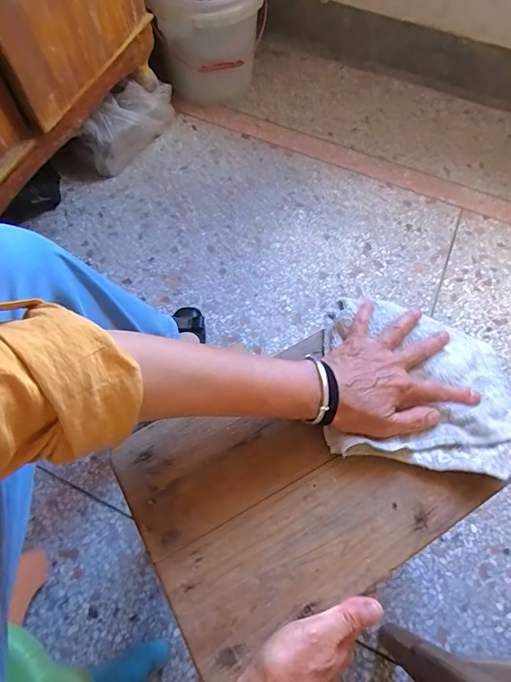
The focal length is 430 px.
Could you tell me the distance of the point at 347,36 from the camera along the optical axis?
1.13 metres

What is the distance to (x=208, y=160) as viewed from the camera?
1.01 meters

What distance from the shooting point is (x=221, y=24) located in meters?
0.91

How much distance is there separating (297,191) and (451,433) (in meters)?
0.74

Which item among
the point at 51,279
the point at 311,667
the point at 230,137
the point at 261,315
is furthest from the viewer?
the point at 230,137

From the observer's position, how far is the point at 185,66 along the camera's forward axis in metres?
0.98

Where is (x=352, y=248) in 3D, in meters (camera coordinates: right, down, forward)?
(0.210, -0.203, 0.922)

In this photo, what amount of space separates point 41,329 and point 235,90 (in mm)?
1046

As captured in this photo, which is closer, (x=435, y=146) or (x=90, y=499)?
(x=90, y=499)

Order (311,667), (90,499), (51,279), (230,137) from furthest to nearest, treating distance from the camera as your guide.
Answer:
(230,137), (90,499), (51,279), (311,667)

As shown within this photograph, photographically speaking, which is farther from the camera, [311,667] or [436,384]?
[436,384]

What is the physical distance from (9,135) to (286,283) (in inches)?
21.70

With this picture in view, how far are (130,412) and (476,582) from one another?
645 millimetres

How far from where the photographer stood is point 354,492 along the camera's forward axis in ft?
1.26

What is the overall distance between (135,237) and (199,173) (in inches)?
9.24

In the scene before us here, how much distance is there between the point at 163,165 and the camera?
39.31 inches

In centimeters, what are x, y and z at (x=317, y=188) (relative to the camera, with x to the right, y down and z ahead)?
(14.3, -36.1, 98.7)

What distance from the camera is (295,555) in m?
0.36

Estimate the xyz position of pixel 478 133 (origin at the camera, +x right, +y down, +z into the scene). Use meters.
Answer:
(0.575, -0.540, 1.090)

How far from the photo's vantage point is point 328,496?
383 mm

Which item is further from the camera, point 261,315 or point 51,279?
point 261,315

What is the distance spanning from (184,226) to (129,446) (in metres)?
0.64

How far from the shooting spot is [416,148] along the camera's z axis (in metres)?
1.05
